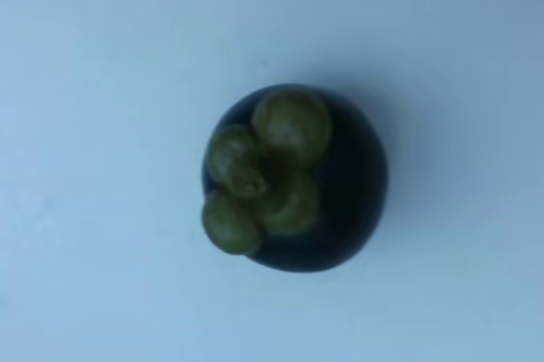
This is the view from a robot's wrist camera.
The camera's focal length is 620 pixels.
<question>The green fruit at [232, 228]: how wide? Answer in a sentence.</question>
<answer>A grasp on the green fruit at [232, 228] requires a jaw opening of about 21 mm.</answer>
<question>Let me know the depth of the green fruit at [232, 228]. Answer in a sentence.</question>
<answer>The camera sees the green fruit at [232, 228] at a depth of 181 mm.</answer>
